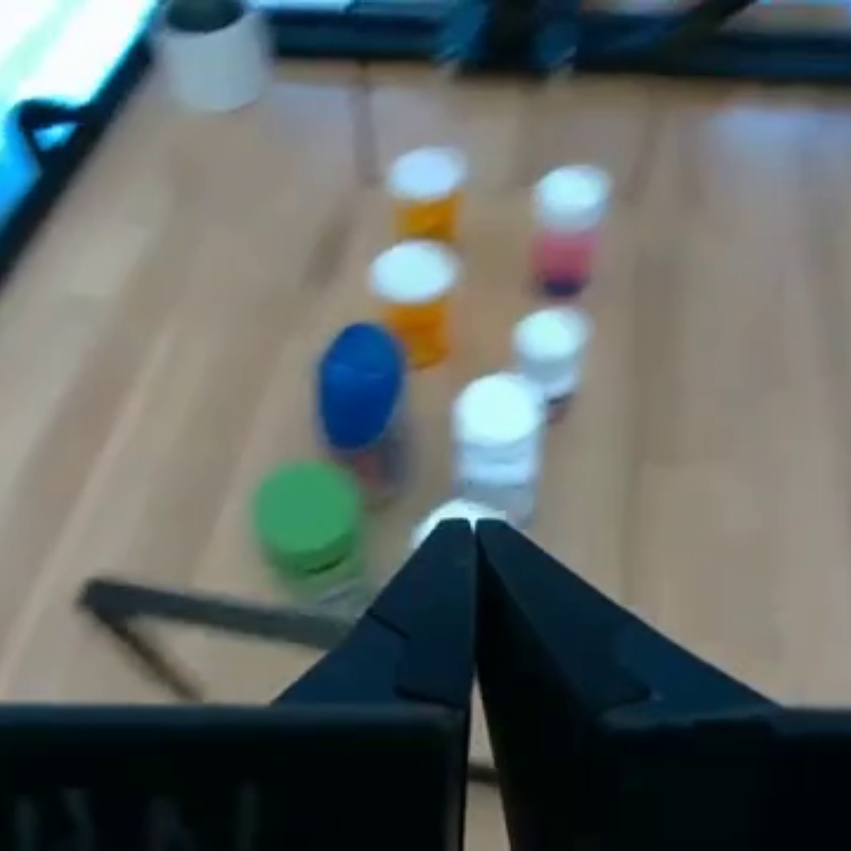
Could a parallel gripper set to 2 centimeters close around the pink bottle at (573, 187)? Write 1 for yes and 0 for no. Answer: 0
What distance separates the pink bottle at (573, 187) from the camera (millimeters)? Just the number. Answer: 452
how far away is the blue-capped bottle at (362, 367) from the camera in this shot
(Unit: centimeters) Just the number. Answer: 37
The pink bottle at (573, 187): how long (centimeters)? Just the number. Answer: 8
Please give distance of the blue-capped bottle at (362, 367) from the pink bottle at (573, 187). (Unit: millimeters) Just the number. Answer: 186
